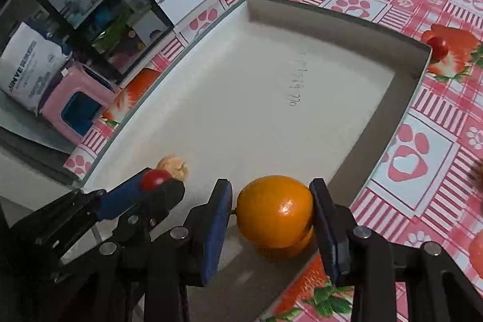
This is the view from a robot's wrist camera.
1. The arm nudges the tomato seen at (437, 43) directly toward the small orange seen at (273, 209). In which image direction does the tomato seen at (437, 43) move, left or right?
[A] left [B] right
[A]
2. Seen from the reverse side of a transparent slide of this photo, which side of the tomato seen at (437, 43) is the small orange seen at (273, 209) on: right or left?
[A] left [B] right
[B]
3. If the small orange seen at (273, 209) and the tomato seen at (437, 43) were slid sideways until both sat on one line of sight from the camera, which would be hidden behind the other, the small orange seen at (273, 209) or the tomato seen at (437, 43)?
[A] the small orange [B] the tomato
[B]
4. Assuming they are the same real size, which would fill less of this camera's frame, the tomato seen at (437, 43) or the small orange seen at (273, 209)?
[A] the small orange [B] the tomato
[B]
